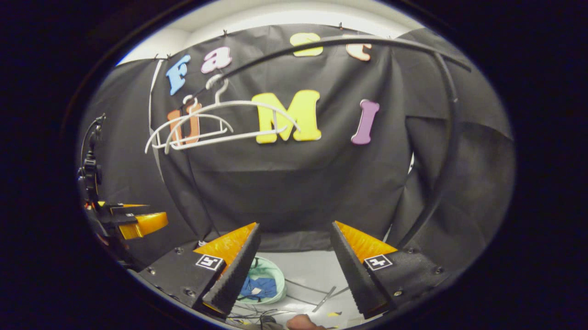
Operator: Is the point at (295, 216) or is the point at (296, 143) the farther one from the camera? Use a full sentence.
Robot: Comparing how far the point at (295, 216) and the point at (296, 143) are from the camera, the farther is the point at (295, 216).
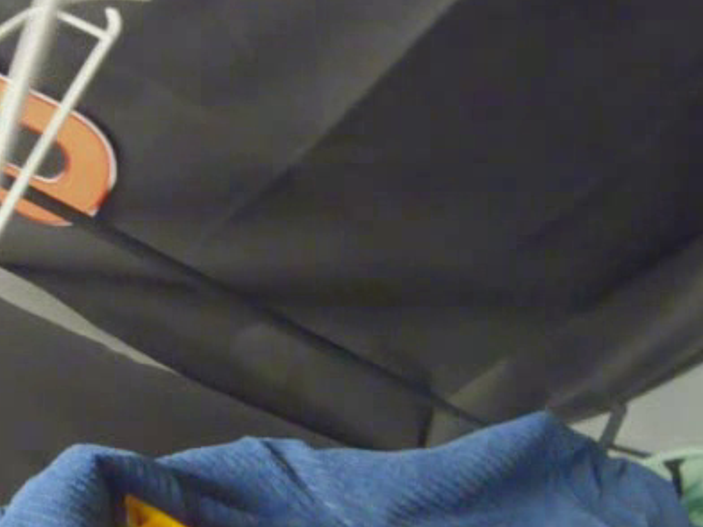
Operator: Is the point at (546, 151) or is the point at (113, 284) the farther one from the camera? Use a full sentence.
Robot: Comparing how far the point at (546, 151) and the point at (113, 284) are from the camera, the farther is the point at (113, 284).
